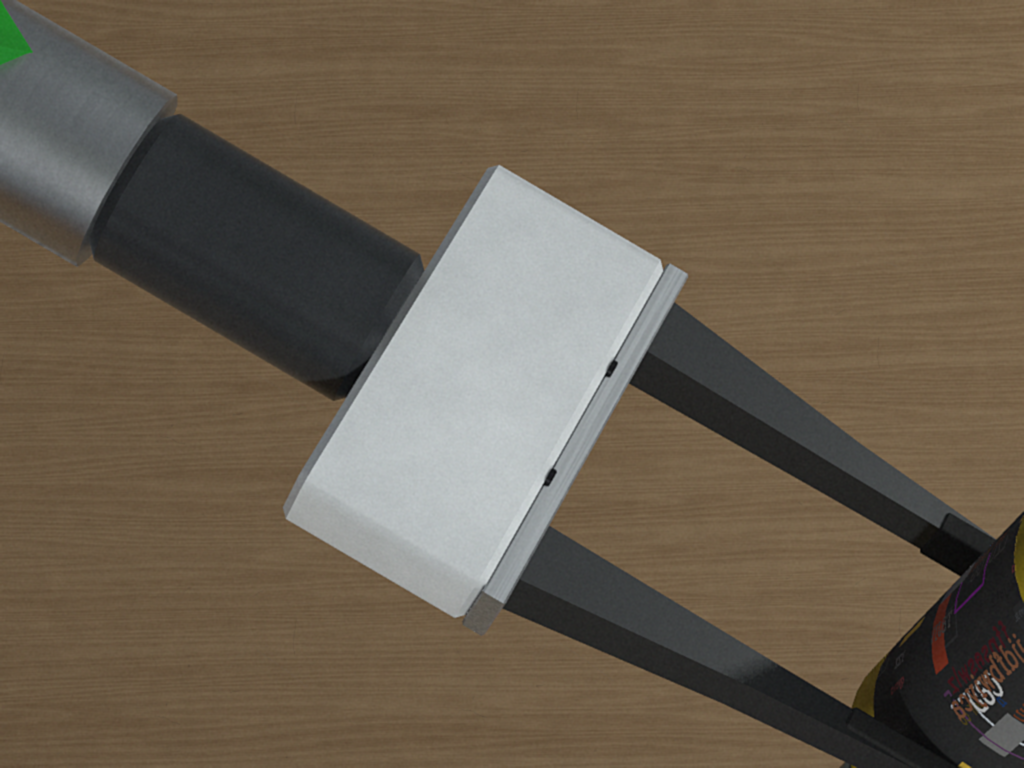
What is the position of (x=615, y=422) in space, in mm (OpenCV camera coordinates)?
(63, 24, 2067)

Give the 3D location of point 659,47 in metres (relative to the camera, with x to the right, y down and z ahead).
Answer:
(0.095, -0.217, 2.182)

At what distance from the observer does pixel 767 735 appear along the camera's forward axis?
1.981 meters

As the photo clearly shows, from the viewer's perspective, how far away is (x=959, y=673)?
76.1 cm

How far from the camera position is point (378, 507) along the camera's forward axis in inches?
30.03

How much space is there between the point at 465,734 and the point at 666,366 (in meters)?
1.194

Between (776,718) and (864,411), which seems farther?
(864,411)

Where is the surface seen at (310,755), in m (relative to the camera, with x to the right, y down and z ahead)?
(-0.118, 0.217, 1.973)

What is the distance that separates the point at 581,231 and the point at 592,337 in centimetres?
2.9

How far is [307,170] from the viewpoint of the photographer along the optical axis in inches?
84.26

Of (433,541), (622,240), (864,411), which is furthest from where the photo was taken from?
(864,411)

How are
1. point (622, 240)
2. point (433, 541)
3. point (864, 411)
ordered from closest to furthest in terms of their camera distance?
point (433, 541) < point (622, 240) < point (864, 411)

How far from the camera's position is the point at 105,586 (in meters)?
2.018

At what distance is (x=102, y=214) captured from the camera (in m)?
0.782

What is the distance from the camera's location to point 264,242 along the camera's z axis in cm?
77.8

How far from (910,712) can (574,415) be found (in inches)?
4.11

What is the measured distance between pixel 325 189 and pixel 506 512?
4.519 ft

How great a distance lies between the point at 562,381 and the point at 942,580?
1.264 metres

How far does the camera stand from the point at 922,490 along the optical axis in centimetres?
81.0

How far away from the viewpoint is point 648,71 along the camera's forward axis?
2.174 metres

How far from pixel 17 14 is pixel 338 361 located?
0.362 ft

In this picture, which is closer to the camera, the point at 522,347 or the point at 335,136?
the point at 522,347
